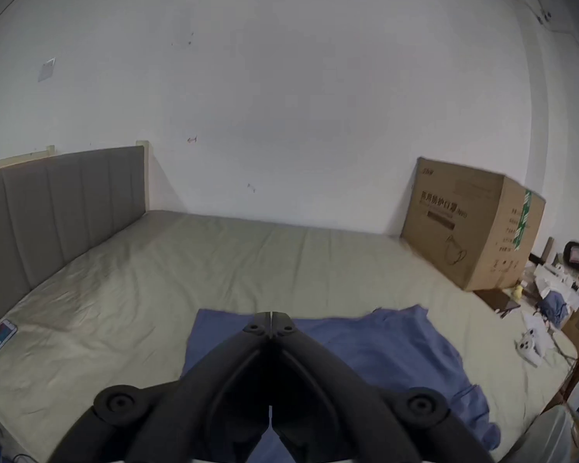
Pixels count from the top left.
Question: The surface at (122, 363) is how far from the camera, in centimetres? Roughly is fine.
Answer: 29 cm

Question: what depth is the surface at (118, 220) at
In centimetres, please. Roughly is fine.
Answer: 77 cm

Question: Which one is farther, camera-wise: the surface at (400, 128) or the surface at (211, 87)?
Answer: the surface at (400, 128)

Question: Checking: how far is the surface at (234, 98) from my camera right now, in centimetres? Roughly is fine.
Answer: 93 cm

Question: The surface at (123, 191) closer than 200 cm to the lens? (Y/N)
Answer: Y

